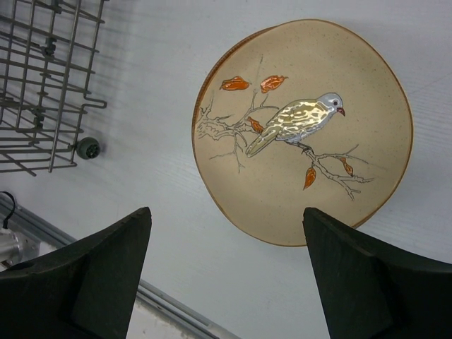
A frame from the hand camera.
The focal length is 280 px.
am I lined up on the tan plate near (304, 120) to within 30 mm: no
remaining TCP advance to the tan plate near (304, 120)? ~122 mm
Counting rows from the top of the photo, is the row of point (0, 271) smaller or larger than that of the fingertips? larger
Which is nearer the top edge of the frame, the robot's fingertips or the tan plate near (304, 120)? the tan plate near (304, 120)
